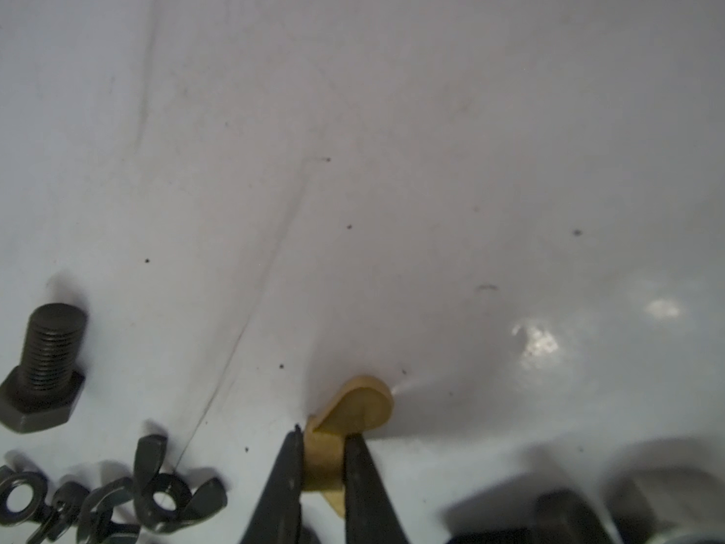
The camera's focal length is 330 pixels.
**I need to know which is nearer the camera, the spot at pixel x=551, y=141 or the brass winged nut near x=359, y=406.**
The spot at pixel x=551, y=141

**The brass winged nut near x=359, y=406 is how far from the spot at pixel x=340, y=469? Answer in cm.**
1.6 cm

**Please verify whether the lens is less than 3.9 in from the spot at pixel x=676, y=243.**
Yes

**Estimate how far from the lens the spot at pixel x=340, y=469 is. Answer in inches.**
3.5 in

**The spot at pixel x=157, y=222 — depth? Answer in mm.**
91 mm

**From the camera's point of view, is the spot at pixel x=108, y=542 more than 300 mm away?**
No

